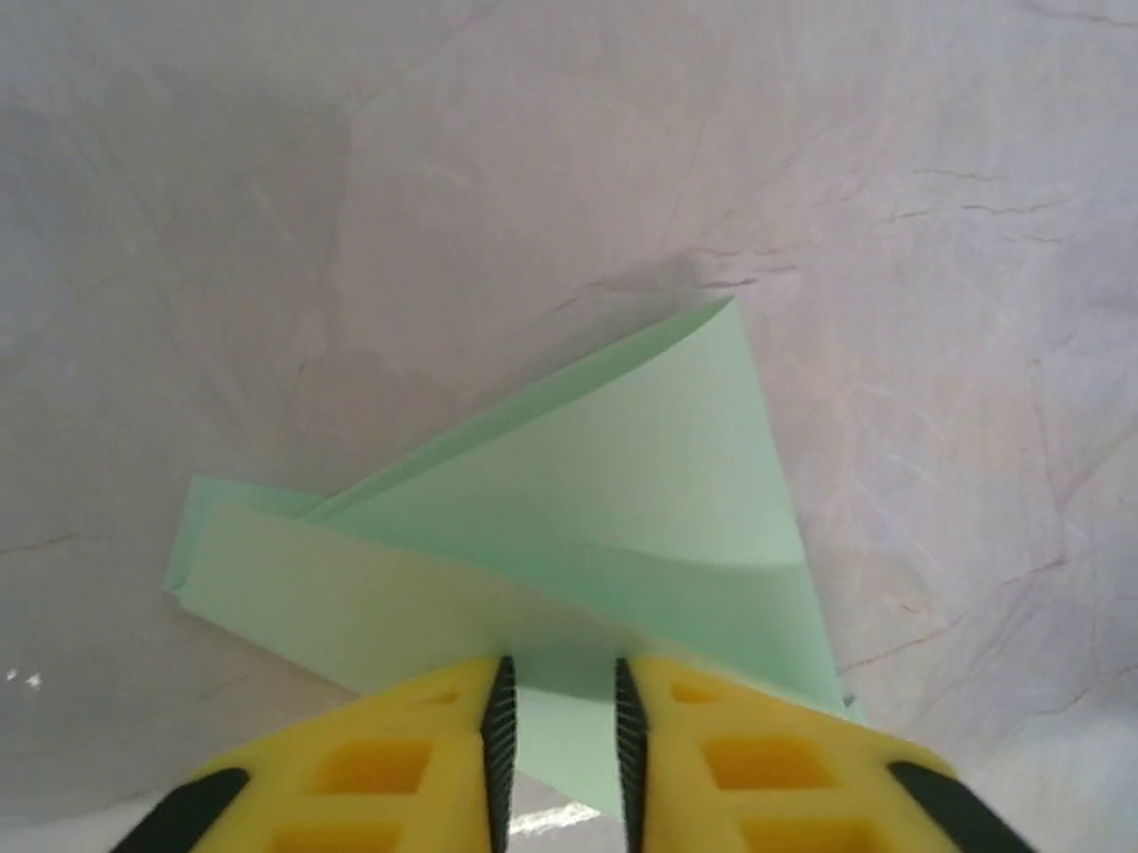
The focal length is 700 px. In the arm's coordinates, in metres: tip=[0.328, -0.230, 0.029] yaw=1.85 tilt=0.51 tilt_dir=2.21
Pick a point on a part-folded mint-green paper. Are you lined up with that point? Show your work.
Part-folded mint-green paper: at (607, 516)
Going straight down, the gripper lands at: (535, 657)
Offset right in the picture ~ 0.012 m
Offset up in the picture ~ 0.019 m
Picture right, in the arm's axes = (cos(yaw), sin(yaw)) = (cos(1.85), sin(1.85)) = (-0.276, 0.961)
Picture up, in the arm's axes = (-sin(yaw), cos(yaw)) = (-0.961, -0.276)
Move = offset right * picture right + offset up * picture up = 0.012 * (-0.276, 0.961) + 0.019 * (-0.961, -0.276) = (-0.022, 0.006) m
Goal = tip + move = (0.328, -0.230) + (-0.022, 0.006) = (0.306, -0.224) m
Distance to move = sqrt((-0.022)**2 + 0.006**2) = 0.023 m
Lined up (within 0.02 m)? 0.023 >= 0.02, so no
